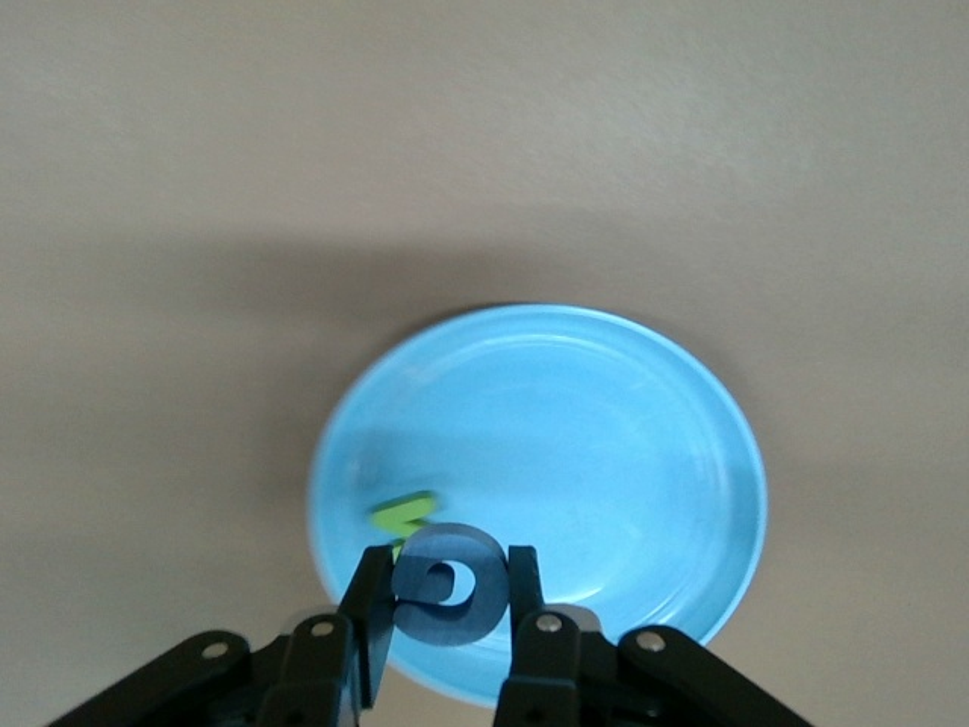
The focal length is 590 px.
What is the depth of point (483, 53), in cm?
23.0
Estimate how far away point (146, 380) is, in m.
0.269
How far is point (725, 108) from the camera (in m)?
0.232
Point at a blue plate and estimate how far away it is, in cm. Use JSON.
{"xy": [560, 430], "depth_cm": 26.6}
